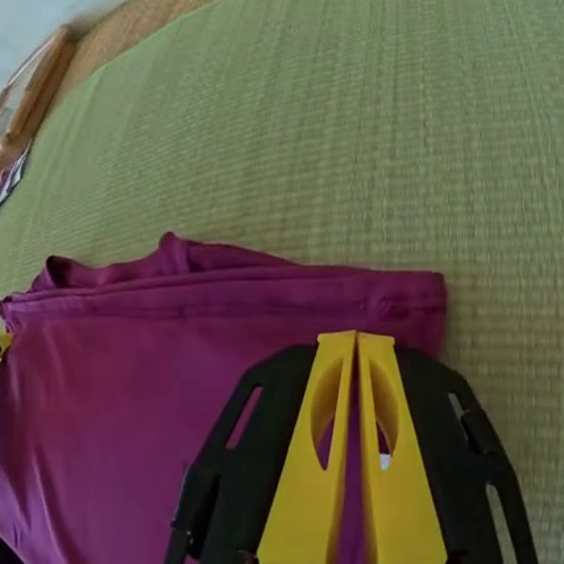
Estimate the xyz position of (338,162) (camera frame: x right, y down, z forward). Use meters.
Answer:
(0.035, -0.081, 0.242)

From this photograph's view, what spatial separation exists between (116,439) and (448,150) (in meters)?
0.315

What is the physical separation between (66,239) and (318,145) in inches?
12.99

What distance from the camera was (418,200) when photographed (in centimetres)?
20.3

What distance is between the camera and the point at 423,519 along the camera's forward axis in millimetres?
56

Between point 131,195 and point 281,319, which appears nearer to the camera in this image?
point 281,319

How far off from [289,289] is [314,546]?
0.537 ft

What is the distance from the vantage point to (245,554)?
0.180 feet

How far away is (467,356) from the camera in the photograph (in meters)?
0.162

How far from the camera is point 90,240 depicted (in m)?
0.383

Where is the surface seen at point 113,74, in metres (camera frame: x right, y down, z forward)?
(-0.270, -0.329, 0.517)

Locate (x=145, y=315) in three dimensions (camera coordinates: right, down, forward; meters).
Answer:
(-0.107, 0.023, 0.282)

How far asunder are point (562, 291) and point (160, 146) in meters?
0.367

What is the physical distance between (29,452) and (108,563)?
173mm

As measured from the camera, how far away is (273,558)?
54 millimetres

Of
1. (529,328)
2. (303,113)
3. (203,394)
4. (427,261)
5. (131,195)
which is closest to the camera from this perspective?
(529,328)

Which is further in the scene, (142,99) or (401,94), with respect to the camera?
(142,99)

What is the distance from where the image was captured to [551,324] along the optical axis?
144 mm

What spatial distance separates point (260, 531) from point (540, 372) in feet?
0.495

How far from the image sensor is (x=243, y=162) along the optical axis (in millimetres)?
290

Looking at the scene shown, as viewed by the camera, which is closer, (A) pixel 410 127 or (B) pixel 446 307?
(B) pixel 446 307

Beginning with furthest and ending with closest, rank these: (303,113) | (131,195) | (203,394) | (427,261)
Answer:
(131,195)
(303,113)
(203,394)
(427,261)

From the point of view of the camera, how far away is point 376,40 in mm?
267
